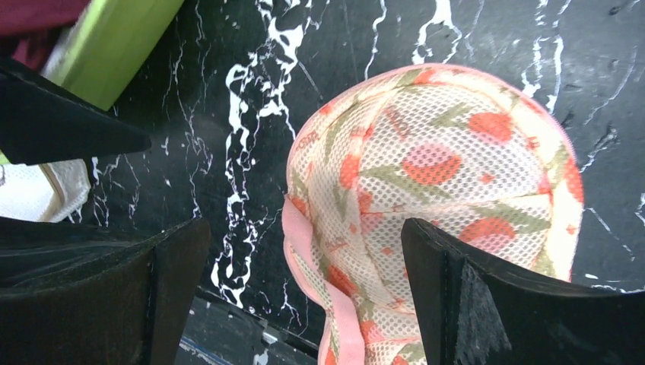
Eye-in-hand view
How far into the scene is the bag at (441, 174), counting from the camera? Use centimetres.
Depth: 17.1 cm.

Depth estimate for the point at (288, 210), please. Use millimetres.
It's roughly 221 mm from the lens.

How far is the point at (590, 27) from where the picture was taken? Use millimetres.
Roughly 168 mm.

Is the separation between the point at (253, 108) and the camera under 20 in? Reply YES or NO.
YES

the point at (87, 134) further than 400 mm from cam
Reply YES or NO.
NO

